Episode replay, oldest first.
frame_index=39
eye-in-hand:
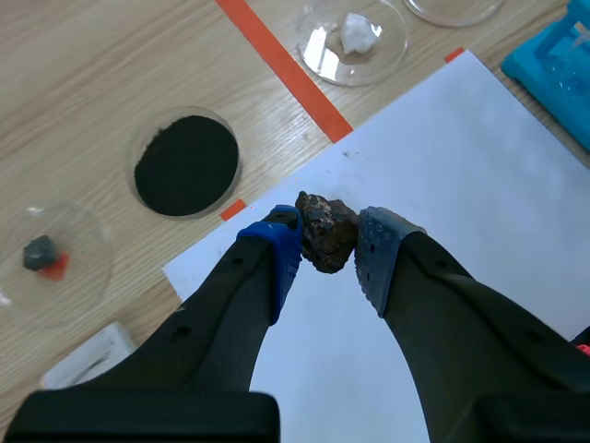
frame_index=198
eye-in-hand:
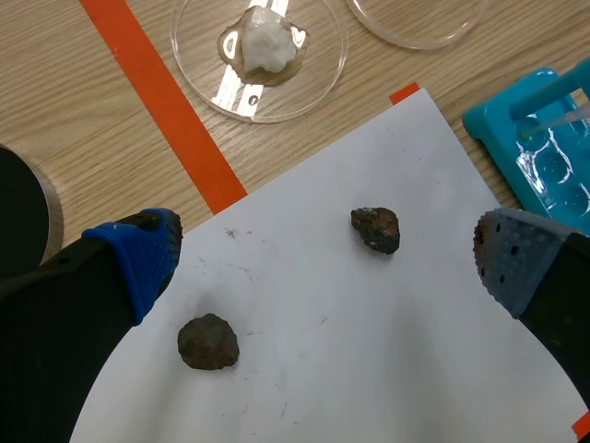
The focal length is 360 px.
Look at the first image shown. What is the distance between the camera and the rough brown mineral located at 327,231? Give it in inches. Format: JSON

{"value_in": 5.6}

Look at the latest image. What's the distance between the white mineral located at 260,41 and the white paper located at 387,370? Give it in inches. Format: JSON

{"value_in": 7.1}

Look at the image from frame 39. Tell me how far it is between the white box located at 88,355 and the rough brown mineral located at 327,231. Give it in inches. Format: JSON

{"value_in": 7.8}

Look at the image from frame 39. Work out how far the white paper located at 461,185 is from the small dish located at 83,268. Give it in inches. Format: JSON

{"value_in": 11.3}

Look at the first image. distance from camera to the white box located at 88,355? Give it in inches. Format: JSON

{"value_in": 9.4}

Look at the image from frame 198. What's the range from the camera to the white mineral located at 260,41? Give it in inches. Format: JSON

{"value_in": 7.1}

